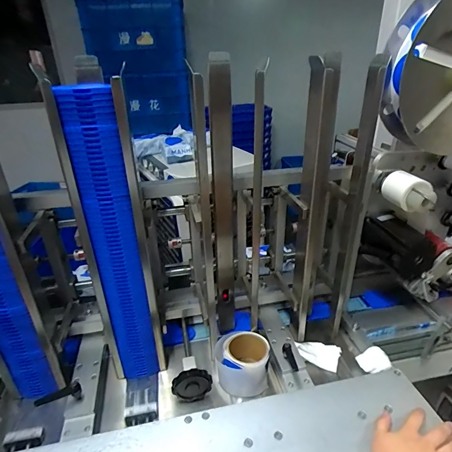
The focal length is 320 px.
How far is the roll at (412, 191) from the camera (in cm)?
72.6
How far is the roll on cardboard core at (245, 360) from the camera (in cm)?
66.7
